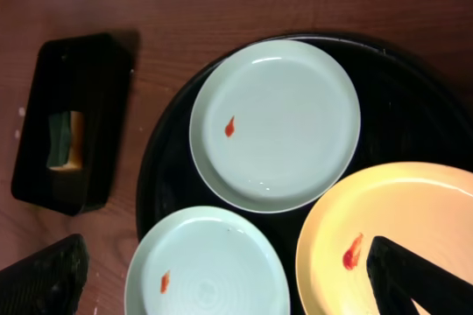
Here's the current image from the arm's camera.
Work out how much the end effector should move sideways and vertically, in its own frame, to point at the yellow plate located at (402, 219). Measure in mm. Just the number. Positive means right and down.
[153, 80]
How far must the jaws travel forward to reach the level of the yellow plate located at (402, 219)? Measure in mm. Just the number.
129
